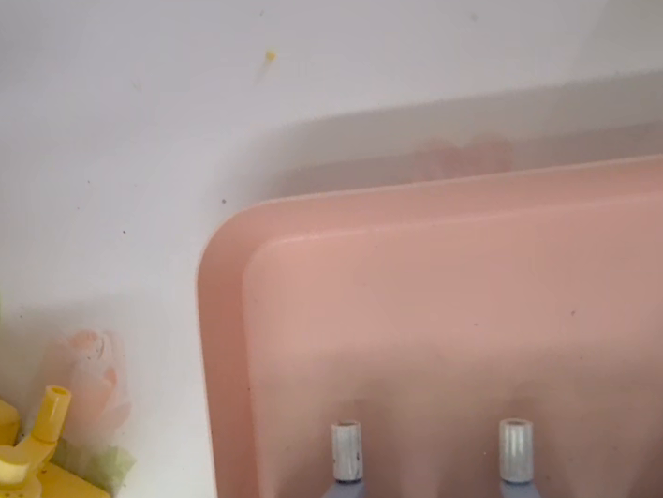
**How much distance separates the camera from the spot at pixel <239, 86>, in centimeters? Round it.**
26 cm

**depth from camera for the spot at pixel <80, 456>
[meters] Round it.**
0.26 m

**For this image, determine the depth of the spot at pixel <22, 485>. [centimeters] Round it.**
20 cm

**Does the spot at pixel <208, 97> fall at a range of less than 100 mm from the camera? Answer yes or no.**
No

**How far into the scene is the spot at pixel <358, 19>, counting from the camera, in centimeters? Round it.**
26 cm

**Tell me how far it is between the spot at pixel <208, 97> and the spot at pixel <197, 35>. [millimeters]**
23 mm

